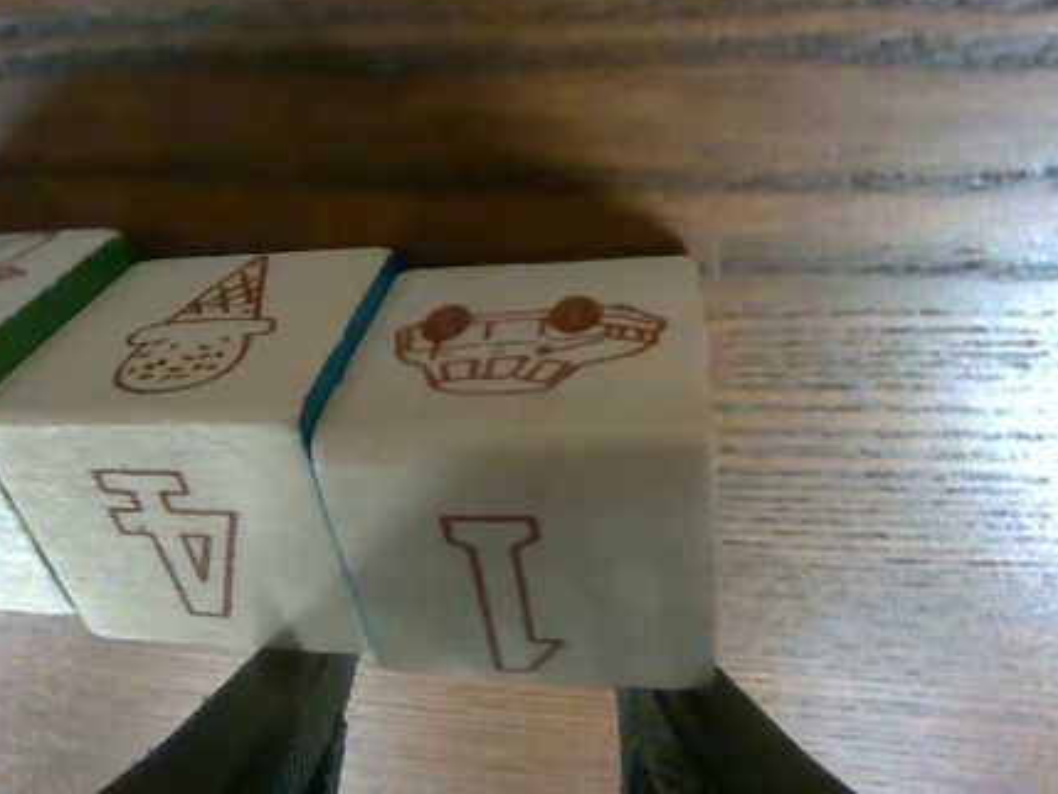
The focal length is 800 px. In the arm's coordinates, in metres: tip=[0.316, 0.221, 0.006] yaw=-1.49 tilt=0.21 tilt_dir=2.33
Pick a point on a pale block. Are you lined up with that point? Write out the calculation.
Pale block: at (516, 435)
Where the gripper would land: (496, 550)
Offset right in the picture ≈ 0.005 m
Offset up in the picture ≈ 0.043 m
Picture right, in the arm's axes = (cos(yaw), sin(yaw)) = (cos(-1.49), sin(-1.49)) = (0.081, -0.997)
Picture up, in the arm's axes = (-sin(yaw), cos(yaw)) = (0.997, 0.081)
Move = offset right × picture right + offset up × picture up = 0.005 × (0.081, -0.997) + 0.043 × (0.997, 0.081) = (0.043, -0.002) m
Target = tip + move = (0.316, 0.221) + (0.043, -0.002) = (0.359, 0.219) m
Length of the move = √(0.043² + (-0.002)²) = 0.043 m
Lined up (within 0.02 m)? 0.043 ≥ 0.02, so no
